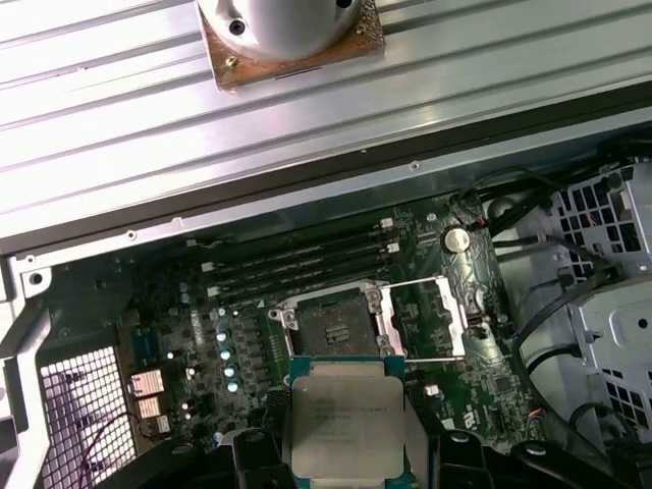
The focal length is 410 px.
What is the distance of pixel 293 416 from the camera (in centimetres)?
15.1

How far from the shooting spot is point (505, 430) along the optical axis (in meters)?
0.32

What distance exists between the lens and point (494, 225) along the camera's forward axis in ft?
1.13

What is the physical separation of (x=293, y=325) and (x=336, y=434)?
181 millimetres

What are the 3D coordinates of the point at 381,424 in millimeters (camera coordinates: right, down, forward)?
(22, 66, 151)

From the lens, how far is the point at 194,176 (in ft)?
1.19

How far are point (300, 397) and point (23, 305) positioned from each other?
143mm

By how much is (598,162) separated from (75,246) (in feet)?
1.14

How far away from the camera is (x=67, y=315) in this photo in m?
0.22

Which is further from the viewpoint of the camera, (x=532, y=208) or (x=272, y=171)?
(x=532, y=208)

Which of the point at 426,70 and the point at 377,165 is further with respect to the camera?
the point at 426,70

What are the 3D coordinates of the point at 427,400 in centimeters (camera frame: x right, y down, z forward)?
(3.6, 5.4, 14.2)

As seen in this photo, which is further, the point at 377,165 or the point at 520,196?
the point at 520,196

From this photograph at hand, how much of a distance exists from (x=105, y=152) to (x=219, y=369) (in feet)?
0.72

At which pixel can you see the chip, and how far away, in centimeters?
(346,422), 15.1 centimeters

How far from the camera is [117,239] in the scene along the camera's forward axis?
190 mm

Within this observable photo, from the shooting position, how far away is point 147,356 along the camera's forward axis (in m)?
0.33

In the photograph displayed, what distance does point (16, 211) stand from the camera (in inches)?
14.29

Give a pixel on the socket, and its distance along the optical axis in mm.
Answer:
(335, 326), 330 mm
